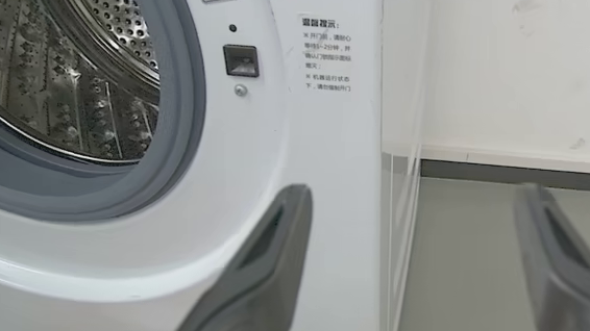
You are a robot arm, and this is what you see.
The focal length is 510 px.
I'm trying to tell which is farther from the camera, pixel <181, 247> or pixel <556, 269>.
It would be pixel <181, 247>.
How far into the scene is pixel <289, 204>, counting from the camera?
Depth: 104 millimetres.
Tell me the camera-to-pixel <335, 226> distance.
Maybe 398 millimetres.
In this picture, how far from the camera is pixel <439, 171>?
Its depth is about 1026 millimetres.
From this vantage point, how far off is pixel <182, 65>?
Maybe 379 millimetres.
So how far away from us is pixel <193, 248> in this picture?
About 483 millimetres.
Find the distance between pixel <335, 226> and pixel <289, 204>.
Looks like 299 millimetres.
